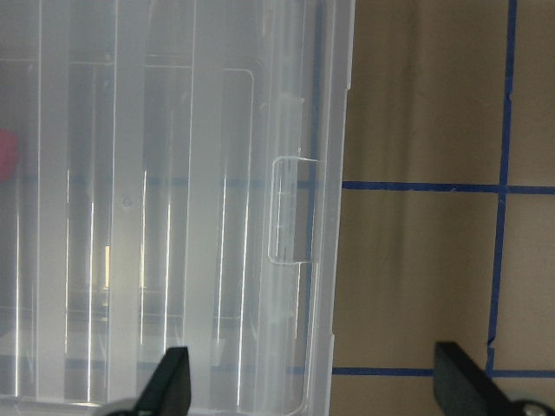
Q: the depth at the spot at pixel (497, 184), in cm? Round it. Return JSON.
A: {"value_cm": 50}
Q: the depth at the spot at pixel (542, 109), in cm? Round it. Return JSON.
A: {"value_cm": 49}
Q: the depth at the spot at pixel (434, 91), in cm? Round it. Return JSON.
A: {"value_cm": 49}
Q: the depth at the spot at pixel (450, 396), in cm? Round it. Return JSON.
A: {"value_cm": 13}
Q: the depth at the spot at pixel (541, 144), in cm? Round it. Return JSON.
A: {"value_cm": 49}
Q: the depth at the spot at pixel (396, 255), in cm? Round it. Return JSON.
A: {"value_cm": 51}
